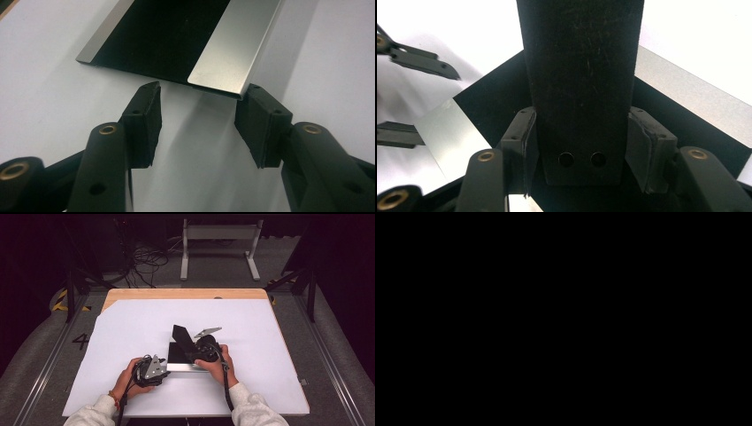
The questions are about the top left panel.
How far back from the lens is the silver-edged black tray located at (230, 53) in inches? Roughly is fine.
Roughly 4 in.
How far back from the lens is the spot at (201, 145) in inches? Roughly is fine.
Roughly 4 in.
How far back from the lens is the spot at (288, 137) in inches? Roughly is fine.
Roughly 3 in.
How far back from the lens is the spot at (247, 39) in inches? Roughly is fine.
Roughly 4 in.
